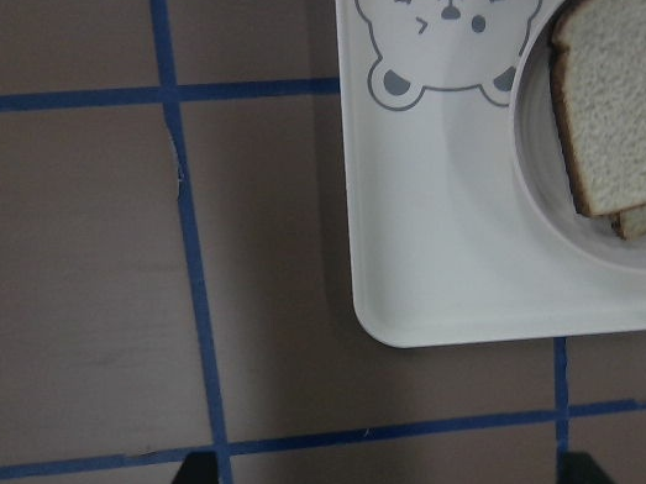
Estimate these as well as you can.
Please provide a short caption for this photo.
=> Sliced bread on a bear-patterned tray
How far away does the bread near column 645, row 112 sit from the point where this was shot (cm)? Format: JSON
=> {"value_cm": 35.3}
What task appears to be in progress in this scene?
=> Possibly handling or serving food
What distance separates the spot at column 591, row 395 from the camera (cm)? Format: JSON
=> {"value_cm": 40.0}
Where along the depth axis is the spot at column 172, row 135, counting from the camera (cm)? Format: JSON
=> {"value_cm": 36.8}
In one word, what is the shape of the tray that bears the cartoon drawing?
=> Rectangular
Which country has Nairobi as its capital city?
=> Nairobi is the capital city of Kenya.
